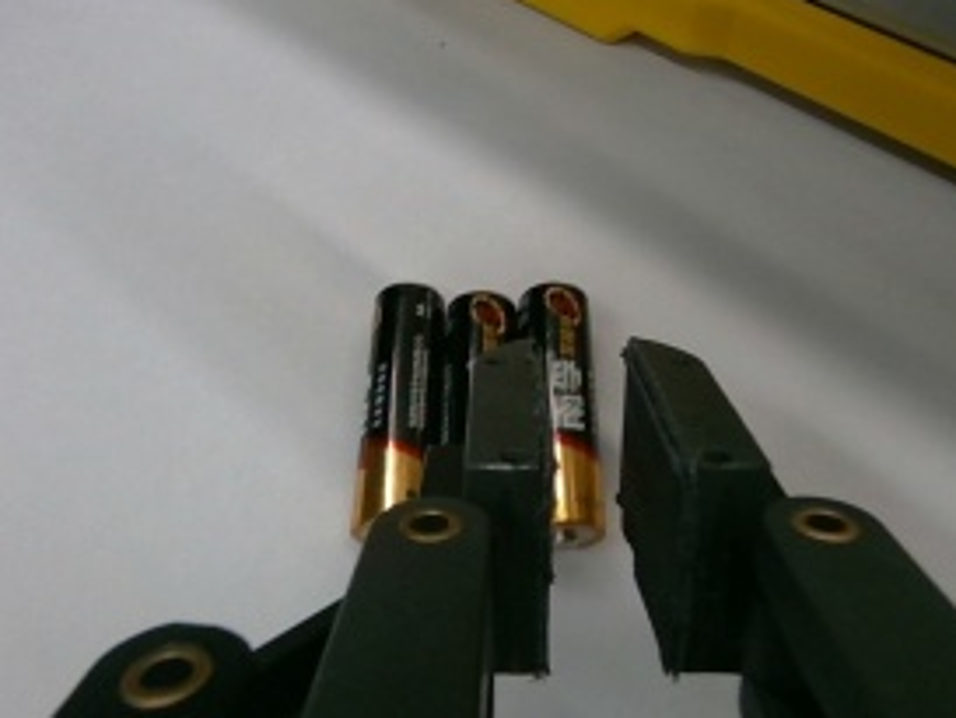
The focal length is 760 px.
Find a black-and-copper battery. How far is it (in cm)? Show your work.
Position in the image: (400, 397)
Endpoints: (367, 409), (433, 416)
Size in the image = √((433 - 367)² + (416 - 409)²) = 66 px
True size ≈ 1.2 cm
Distance = focal length × true size / size in the image = 760 × 1.2 / 66 = 13.8 cm
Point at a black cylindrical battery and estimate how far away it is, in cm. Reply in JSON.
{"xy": [478, 313], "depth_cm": 13.8}
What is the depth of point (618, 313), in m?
0.16
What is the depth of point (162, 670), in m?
0.06
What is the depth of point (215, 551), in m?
0.13
